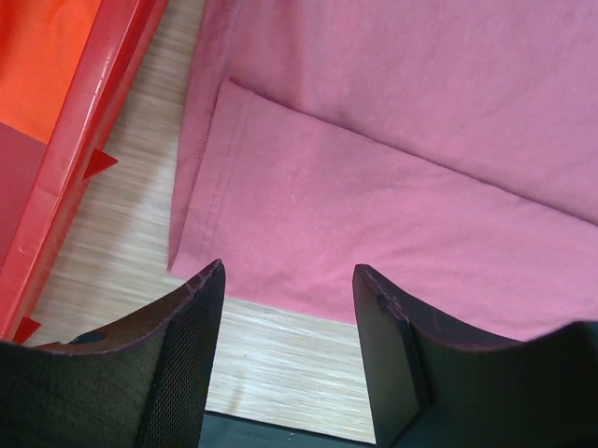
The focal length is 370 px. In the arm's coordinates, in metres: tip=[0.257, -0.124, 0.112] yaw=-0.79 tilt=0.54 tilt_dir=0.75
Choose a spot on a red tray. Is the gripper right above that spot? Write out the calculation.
Red tray: at (125, 23)
Spot straight below the gripper: (290, 203)
Error right in the image ≈ -0.062 m
Error up in the image ≈ 0.092 m
Image right, in the arm's axes = (cos(yaw), sin(yaw)) = (cos(-0.79), sin(-0.79)) = (0.704, -0.710)
Image up, in the arm's axes = (-sin(yaw), cos(yaw)) = (0.710, 0.704)
Move = error right × image right + error up × image up = -0.062 × (0.704, -0.710) + 0.092 × (0.710, 0.704) = (0.022, 0.109) m
Goal = tip + move = (0.257, -0.124) + (0.022, 0.109) = (0.279, -0.015) m
Length of the move = √(0.022² + 0.109²) = 0.111 m
Lined up (within 0.02 m)? 0.111 ≥ 0.02, so no
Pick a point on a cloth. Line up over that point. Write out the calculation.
Cloth: at (474, 88)
Spot straight below the gripper: (290, 203)
Error right in the image ≈ 0.110 m
Error up in the image ≈ 0.074 m
Image right, in the arm's axes = (cos(yaw), sin(yaw)) = (cos(-0.79), sin(-0.79)) = (0.704, -0.710)
Image up, in the arm's axes = (-sin(yaw), cos(yaw)) = (0.710, 0.704)
Move = error right × image right + error up × image up = 0.110 × (0.704, -0.710) + 0.074 × (0.710, 0.704) = (0.130, -0.026) m
Goal = tip + move = (0.257, -0.124) + (0.130, -0.026) = (0.387, -0.150) m
Length of the move = √(0.130² + (-0.026)²) = 0.133 m
Lined up before the move (within 0.02 m)? 0.133 ≥ 0.02, so no
